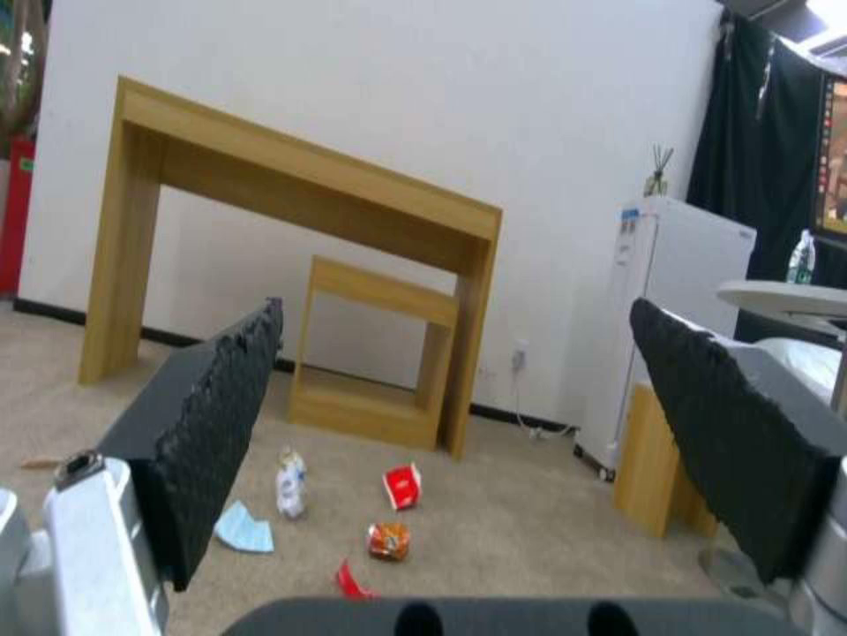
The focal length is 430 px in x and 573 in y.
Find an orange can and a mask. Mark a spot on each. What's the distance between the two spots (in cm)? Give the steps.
Orange can: at (388, 541), depth ≈ 97.0 cm
Mask: at (243, 531), depth ≈ 90.0 cm
Difference in the image plane ≈ 30.6 cm
Depth difference = 97.0 − 90.0 = 7.0 cm
Straight-line distance = √(difference in the image plane² + depth difference²) = √(30.6² + 7.0²) = 31.4 cm
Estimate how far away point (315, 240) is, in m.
2.09
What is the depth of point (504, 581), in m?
1.02
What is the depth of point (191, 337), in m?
1.98
